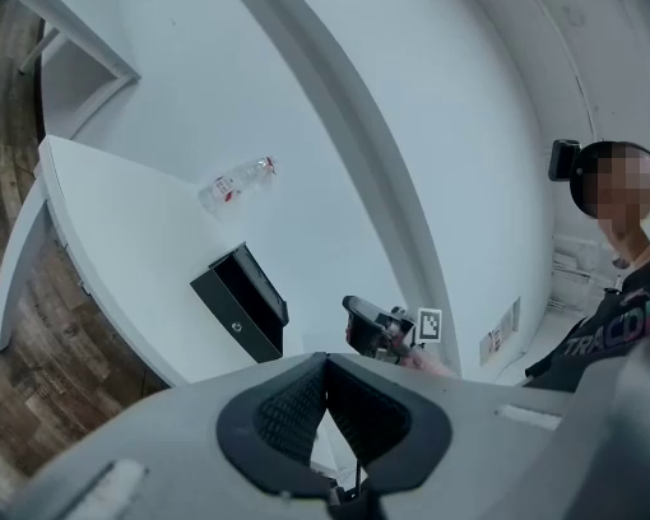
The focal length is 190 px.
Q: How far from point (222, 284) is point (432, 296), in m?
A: Approximately 1.040 m
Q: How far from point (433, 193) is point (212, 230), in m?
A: Approximately 0.846 m
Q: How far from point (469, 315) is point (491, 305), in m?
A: Approximately 0.280 m
